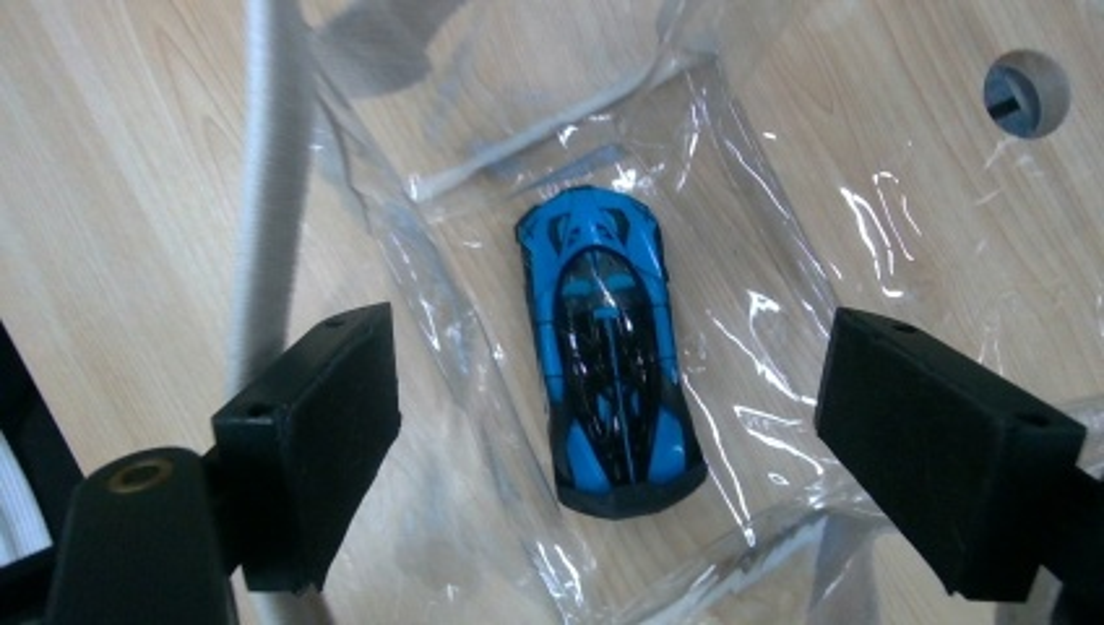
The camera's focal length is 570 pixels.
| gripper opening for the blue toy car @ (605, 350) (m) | 0.063 |
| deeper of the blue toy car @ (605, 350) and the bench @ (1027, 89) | bench |
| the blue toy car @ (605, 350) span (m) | 0.153 |
